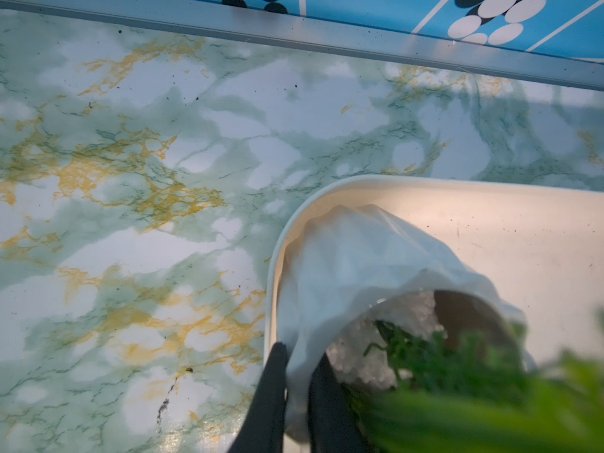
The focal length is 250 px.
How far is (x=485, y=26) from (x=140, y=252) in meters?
0.322

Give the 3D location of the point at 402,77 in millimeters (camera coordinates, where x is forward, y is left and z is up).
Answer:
(200, -80, 111)

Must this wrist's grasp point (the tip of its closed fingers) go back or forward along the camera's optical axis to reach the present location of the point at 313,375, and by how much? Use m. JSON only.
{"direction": "back", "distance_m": 0.020}

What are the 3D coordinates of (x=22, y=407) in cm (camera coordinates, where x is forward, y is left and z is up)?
(16.5, 18.4, -11.1)

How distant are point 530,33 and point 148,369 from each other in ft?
1.304

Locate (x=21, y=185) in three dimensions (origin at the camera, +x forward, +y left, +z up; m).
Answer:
(0.158, 0.185, 0.025)

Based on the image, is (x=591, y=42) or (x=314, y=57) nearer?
(x=314, y=57)

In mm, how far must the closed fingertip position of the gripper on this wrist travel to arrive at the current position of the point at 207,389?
126

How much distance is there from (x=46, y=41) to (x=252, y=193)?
0.542ft

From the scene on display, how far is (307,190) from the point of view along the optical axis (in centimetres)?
19.1

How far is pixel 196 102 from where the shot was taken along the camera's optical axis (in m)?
0.174

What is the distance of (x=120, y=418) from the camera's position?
17.6 centimetres

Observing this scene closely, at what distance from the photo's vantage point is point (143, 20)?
0.169m

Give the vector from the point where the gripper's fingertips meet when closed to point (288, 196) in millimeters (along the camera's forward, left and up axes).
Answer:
(91, 7, 67)

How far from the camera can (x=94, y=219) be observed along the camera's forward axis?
0.546 feet

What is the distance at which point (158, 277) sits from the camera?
176 millimetres

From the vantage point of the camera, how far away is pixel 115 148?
167 mm

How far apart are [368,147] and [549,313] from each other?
21.3 cm

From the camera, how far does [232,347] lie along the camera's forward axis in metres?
0.187

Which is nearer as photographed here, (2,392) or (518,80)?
(2,392)

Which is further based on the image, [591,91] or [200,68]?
[591,91]

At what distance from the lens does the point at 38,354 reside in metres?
0.165

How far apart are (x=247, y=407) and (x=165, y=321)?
84 millimetres

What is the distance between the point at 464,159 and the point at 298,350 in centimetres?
21.1

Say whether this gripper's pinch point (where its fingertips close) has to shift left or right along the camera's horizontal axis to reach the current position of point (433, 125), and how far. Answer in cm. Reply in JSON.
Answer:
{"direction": "right", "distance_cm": 11.1}
